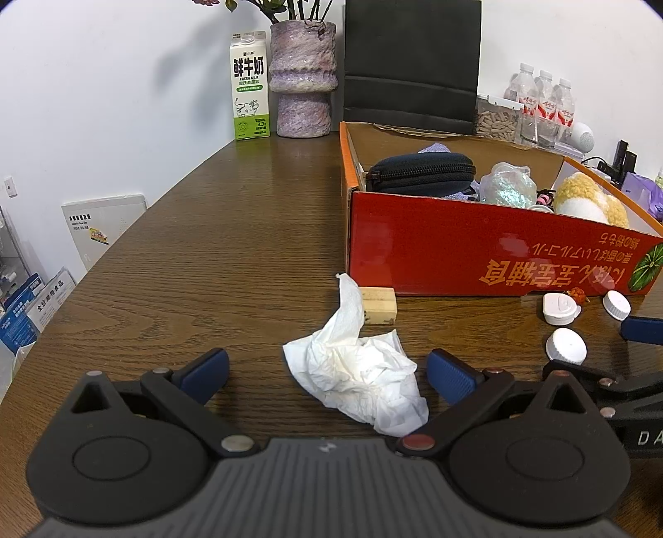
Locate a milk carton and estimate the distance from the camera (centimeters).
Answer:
[250, 87], 51.9 centimeters

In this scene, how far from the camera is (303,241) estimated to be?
257 millimetres

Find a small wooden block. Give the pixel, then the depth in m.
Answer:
[378, 305], 0.177 m

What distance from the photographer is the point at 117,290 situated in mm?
206

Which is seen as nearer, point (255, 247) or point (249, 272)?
point (249, 272)

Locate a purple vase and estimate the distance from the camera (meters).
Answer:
(303, 78), 0.483 meters

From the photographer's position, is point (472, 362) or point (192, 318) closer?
point (472, 362)

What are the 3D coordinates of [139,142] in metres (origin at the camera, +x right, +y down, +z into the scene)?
(-0.527, -0.372, 0.681)

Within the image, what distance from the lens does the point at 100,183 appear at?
75.3 centimetres

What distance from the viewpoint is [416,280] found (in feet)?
0.62

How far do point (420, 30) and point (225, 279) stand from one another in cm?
55.6

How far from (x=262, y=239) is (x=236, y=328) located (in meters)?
0.10

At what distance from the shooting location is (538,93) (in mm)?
504

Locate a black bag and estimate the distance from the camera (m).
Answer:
(412, 61), 0.460 m

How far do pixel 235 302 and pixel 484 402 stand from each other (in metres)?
0.17

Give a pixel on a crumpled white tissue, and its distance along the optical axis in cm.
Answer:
(361, 367), 13.8 cm

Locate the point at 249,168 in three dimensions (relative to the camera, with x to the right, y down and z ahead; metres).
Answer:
(-0.117, -0.158, 0.421)

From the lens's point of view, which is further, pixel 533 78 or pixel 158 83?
pixel 158 83

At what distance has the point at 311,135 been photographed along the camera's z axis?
1.864ft

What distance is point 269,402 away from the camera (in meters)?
0.14

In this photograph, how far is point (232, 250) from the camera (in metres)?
0.25

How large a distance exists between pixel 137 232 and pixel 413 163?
27.4 cm
